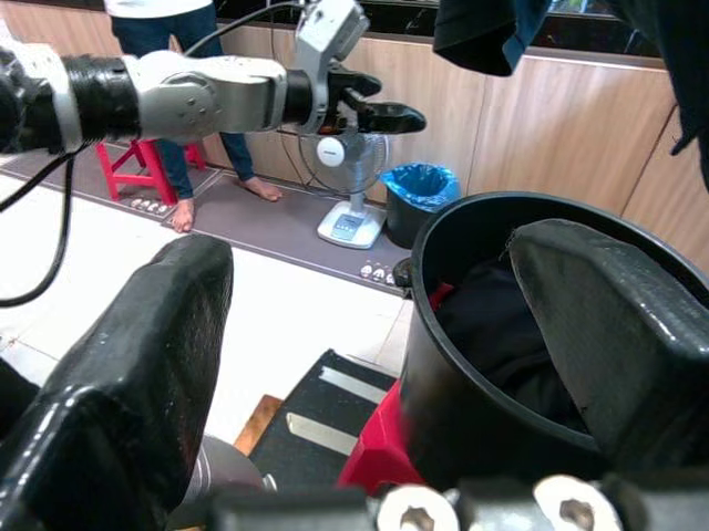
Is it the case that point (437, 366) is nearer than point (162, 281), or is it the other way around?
point (162, 281)

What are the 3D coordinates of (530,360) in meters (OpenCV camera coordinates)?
(0.173, 0.098, 0.436)

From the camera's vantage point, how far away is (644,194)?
4.125 ft

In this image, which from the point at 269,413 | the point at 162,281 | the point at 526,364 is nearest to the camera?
the point at 162,281

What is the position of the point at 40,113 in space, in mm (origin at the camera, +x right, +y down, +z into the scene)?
(-196, -92, 276)

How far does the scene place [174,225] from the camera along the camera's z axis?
1.689m

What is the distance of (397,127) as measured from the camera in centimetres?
45.8

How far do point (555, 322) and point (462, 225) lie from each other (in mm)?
443

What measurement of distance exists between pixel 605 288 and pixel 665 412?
0.019 meters

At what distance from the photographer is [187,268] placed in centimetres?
7.6

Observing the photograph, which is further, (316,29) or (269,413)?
(269,413)

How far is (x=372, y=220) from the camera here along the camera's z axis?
162.3cm

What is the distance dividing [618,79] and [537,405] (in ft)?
3.619

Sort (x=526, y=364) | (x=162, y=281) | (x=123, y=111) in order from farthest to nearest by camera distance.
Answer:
(x=526, y=364), (x=123, y=111), (x=162, y=281)

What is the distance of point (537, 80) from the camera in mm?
1254

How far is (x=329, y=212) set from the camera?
163.9 centimetres

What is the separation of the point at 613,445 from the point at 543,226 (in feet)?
0.139

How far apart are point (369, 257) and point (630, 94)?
88.7 cm

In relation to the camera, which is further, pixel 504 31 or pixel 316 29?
pixel 504 31

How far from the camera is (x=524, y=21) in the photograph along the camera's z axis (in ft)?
1.841

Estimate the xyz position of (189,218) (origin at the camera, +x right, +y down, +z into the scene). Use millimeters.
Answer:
(-638, -164, 1722)

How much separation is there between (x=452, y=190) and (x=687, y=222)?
668 mm

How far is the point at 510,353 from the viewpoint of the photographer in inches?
17.57
